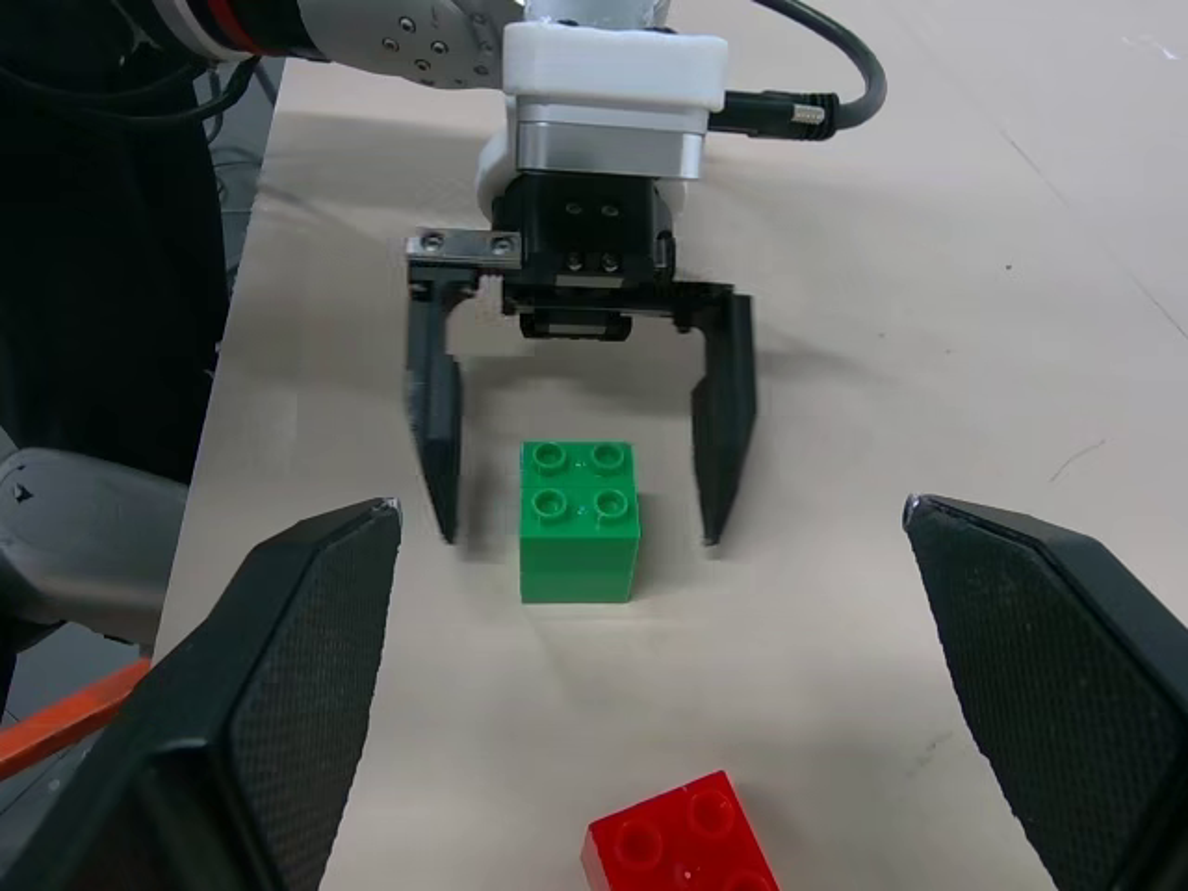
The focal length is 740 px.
Q: Determine the length of the green cube at <580, 518>. (Unit: inches) A rough figure will do. Write numbers in words.
A: Two inches.
Q: Could you tell me whether the green cube at <580, 518> would fit into a gap 2 inches wide?
A: Yes.
Q: At what distance from the camera does the red cube at <687, 847> appear (inches)? A rough figure will do. Write numbers in words.
A: Six inches.
